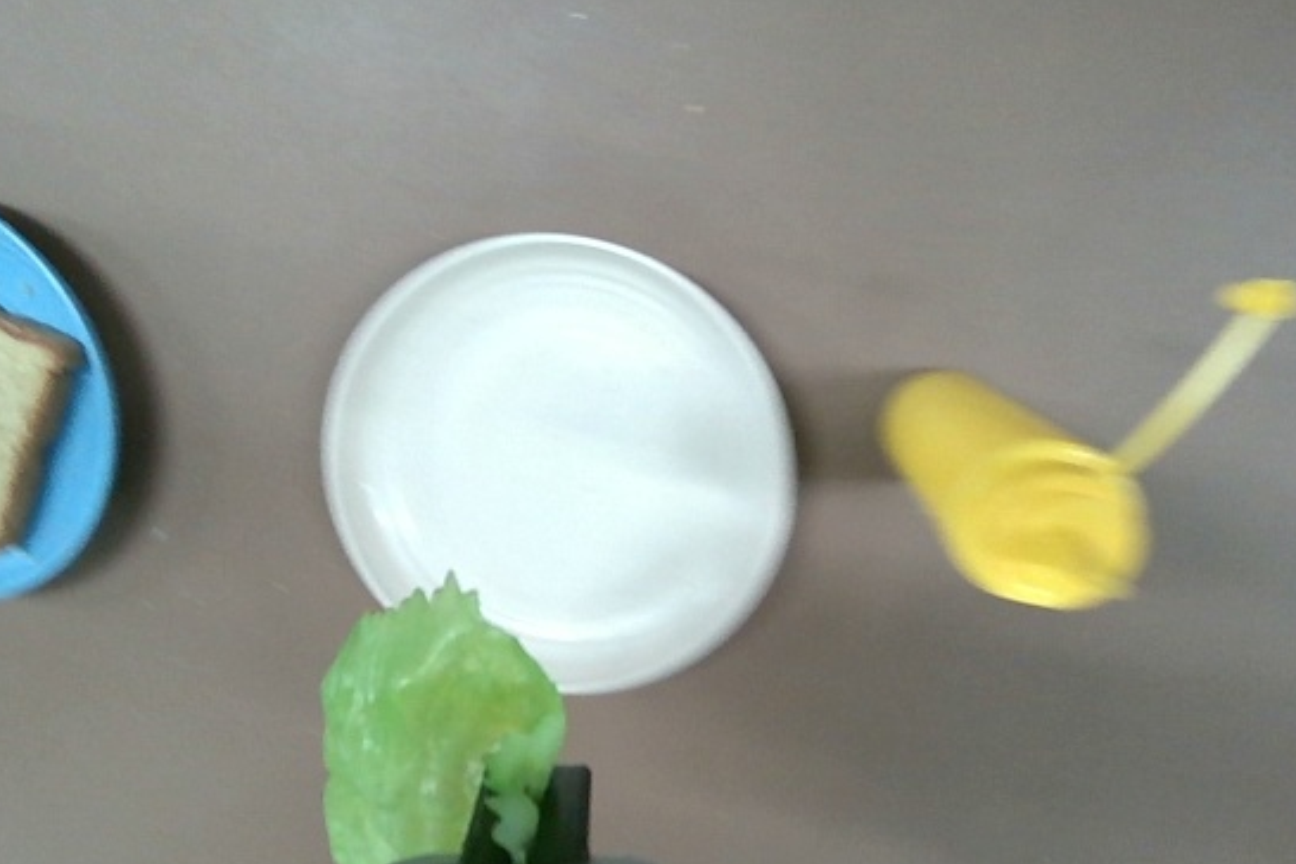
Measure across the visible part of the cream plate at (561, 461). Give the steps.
Actual size ~ 20.2 cm
Opposite edges: (345, 345), (781, 561)
Size in pixels = sqrt((781 - 345)**2 + (561 - 345)**2) = 487 px
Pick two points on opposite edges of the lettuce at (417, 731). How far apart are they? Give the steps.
Actual size ~ 4.6 cm
Opposite edges: (324, 734), (566, 728)
Size in pixels = sqrt((566 - 324)**2 + (734 - 728)**2) = 242 px
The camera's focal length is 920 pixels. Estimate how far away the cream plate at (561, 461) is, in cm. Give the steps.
Distance from the camera = focal length * actual size / size in pixels = 920 * 20.2 / 487 = 38.2 cm
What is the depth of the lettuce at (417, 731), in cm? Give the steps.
Distance from the camera = focal length * actual size / size in pixels = 920 * 4.6 / 242 = 17.5 cm
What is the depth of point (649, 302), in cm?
36.9
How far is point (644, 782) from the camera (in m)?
0.447
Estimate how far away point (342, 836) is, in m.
0.173
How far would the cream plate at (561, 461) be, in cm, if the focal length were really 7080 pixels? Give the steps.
Distance from the camera = focal length * actual size / size in pixels = 7080 * 20.2 / 487 = 293.7 cm
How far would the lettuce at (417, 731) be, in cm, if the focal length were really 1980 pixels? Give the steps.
Distance from the camera = focal length * actual size / size in pixels = 1980 * 4.6 / 242 = 37.6 cm
